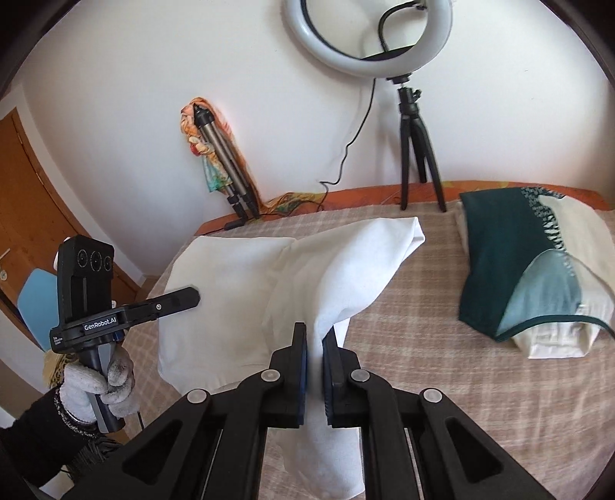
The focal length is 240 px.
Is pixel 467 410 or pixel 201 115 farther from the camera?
pixel 201 115

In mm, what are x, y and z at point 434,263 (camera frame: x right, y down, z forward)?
(163, -2, 273)

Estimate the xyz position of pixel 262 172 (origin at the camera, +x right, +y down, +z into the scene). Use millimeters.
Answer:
(-108, -217, 514)

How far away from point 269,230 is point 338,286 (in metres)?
0.387

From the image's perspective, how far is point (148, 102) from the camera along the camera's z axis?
39.9 centimetres

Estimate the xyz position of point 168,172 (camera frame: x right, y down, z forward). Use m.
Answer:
(-0.438, -0.287, 0.599)

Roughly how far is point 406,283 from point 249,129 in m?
0.430

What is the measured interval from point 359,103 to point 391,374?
411 millimetres

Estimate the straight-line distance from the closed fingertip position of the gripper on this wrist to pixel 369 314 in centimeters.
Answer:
15.5

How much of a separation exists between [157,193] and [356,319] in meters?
0.797

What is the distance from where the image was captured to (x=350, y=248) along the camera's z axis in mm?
129

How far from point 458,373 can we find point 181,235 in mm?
976

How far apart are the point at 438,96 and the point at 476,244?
10.67 inches

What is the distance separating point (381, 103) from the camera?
0.320 m

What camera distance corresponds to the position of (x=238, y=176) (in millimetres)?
487

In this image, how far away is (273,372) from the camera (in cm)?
8.1

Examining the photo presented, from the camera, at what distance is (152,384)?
12.75 inches

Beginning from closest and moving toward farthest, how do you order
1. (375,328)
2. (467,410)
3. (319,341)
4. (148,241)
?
(319,341) → (467,410) → (375,328) → (148,241)

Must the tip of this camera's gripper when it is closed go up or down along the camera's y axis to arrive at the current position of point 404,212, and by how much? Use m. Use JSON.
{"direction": "up", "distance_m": 0.123}

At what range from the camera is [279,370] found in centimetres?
8.4

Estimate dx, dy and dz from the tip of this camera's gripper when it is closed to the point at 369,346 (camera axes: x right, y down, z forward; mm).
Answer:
(65, 52, 109)

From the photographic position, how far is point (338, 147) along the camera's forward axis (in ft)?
1.387

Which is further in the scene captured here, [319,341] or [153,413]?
[153,413]

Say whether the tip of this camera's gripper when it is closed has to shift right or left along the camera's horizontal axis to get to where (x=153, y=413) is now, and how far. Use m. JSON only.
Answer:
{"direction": "left", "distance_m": 0.261}

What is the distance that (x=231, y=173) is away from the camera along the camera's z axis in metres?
0.477

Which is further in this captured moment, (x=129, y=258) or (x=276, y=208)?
(x=129, y=258)

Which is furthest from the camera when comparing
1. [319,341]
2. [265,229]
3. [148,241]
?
[148,241]
